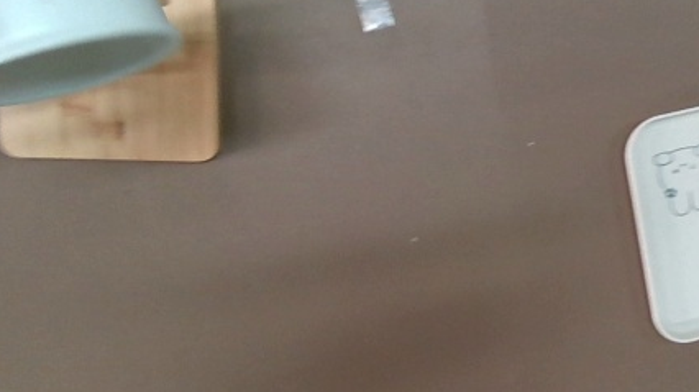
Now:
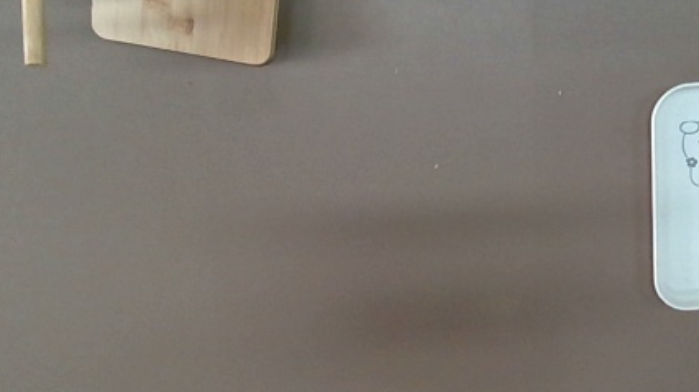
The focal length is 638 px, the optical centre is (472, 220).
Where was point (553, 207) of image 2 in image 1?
[542, 261]
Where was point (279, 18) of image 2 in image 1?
[221, 108]
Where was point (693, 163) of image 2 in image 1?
[672, 193]
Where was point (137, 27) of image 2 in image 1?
[56, 139]
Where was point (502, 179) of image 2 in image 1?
[486, 241]
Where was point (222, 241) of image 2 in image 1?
[186, 361]
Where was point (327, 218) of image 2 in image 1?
[303, 315]
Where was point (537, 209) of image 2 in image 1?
[525, 266]
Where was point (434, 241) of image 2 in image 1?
[423, 319]
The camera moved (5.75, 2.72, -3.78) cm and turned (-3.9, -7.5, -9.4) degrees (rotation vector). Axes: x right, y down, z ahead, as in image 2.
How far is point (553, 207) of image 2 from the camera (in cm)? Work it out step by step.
Same point in image 1: (542, 261)
Lens distortion: small
Without the rotation = (542, 261) rotated by (3.9, 7.5, 9.4) degrees = (623, 236)
Shift in x = 623 − 553 = 70 px
Pixels from centre = 623 − 472 = 151 px
Depth = (focal length × move right − pixels from centre × move ahead) ÷ shift = (638 × 5.75 − 151 × (-3.78)) ÷ 70 = (3668.5 − (-570.78)) ÷ 70 = 4239.28 ÷ 70 = 60.6 cm
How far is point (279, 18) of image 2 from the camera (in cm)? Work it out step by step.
Same point in image 1: (221, 108)
Lens distortion: small
Without the rotation = (221, 108) rotated by (3.9, 7.5, 9.4) degrees = (334, 36)
Shift in x = 334 − 279 = 55 px
Pixels from centre = 334 − 472 = -138 px
Depth = (focal length × move right − pixels from centre × move ahead) ÷ shift = (638 × 5.75 − (-138) × (-3.78)) ÷ 55 = (3668.5 − 521.64) ÷ 55 = 3146.86 ÷ 55 = 57.2 cm
